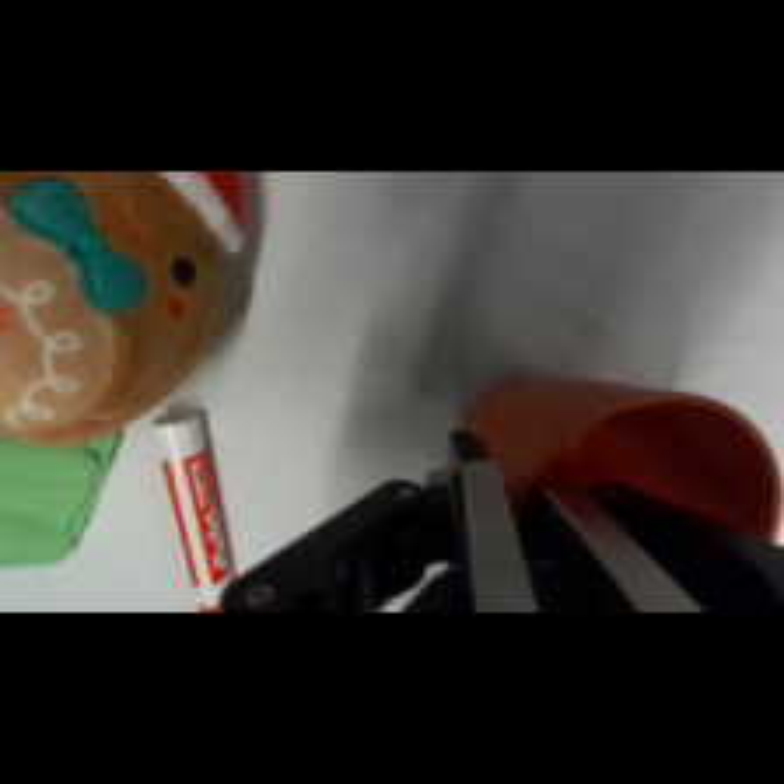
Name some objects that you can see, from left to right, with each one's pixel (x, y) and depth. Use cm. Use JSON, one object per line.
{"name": "green cloth", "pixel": [47, 495], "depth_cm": 17.7}
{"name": "gingerbread plush toy", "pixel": [110, 281], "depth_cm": 10.9}
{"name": "red and white marker", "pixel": [183, 439], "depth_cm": 17.4}

